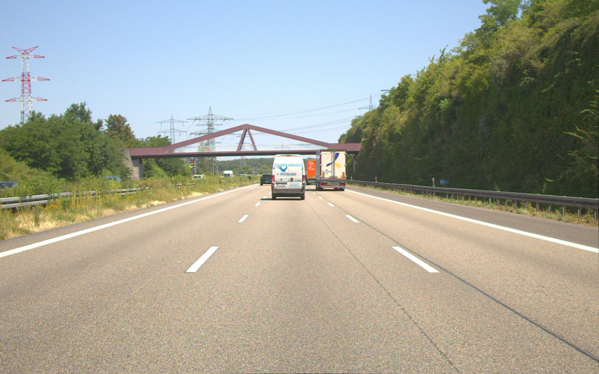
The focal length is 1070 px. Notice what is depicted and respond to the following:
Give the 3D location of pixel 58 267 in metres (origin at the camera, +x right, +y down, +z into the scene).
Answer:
(-3.81, 1.34, 17.05)

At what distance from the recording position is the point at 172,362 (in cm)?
865

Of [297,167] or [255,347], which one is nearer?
[255,347]

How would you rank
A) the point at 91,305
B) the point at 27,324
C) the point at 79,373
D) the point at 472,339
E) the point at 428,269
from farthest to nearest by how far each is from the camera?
the point at 428,269 → the point at 91,305 → the point at 27,324 → the point at 472,339 → the point at 79,373

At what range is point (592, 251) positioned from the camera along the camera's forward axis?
2082 cm

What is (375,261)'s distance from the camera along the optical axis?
61.4 feet

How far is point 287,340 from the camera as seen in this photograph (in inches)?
383

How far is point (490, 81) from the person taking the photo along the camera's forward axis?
71931mm

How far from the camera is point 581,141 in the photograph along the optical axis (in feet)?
156

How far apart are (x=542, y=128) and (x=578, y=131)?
840 cm

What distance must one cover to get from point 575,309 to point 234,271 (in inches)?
241

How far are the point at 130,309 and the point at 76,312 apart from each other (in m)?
0.63

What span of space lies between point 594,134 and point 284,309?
3694 centimetres

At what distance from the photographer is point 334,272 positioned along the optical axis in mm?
16638

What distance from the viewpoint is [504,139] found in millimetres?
65582

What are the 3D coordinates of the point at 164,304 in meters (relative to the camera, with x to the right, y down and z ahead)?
(-1.54, 1.40, 12.35)

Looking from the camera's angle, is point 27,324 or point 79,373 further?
point 27,324

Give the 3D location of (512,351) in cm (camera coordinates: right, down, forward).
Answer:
(185, 144, 919)

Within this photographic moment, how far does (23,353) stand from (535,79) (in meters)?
50.5

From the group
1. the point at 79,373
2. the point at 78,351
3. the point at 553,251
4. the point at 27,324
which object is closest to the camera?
the point at 79,373

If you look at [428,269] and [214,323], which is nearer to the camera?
[214,323]

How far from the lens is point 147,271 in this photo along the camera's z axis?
1648 centimetres

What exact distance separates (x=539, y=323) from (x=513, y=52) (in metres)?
55.4
